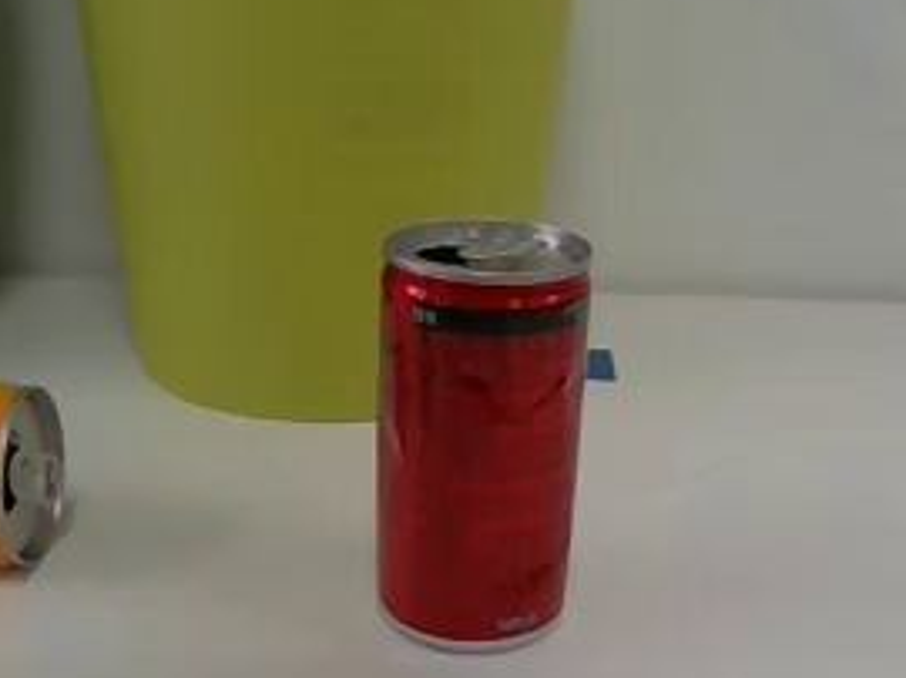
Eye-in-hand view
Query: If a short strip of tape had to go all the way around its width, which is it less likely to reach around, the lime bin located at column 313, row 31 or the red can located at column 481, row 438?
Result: The lime bin.
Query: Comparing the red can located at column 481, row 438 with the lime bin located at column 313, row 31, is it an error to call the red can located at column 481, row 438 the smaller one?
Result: No.
